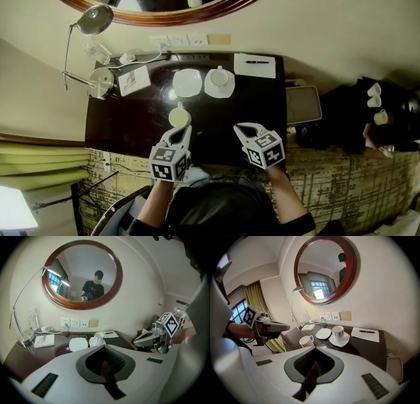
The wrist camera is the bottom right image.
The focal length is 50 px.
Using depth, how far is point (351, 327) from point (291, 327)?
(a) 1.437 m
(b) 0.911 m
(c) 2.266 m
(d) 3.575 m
(a) 1.437 m

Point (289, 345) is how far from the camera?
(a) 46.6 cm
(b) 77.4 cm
(a) 46.6 cm

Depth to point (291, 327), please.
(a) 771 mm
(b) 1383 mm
(b) 1383 mm

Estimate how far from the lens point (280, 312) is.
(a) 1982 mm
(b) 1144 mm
(b) 1144 mm

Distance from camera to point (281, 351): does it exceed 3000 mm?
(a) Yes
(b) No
(b) No

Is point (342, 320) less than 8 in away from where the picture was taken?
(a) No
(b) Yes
(a) No

